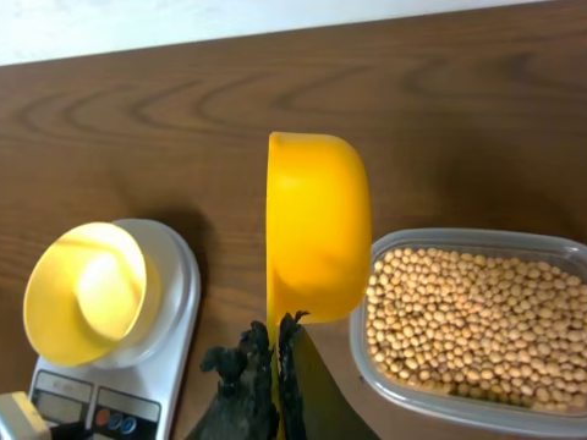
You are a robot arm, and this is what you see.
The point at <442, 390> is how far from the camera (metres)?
That's 0.260 m.
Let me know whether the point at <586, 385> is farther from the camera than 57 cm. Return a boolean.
false
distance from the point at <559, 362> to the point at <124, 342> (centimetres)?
Around 30.0 cm.
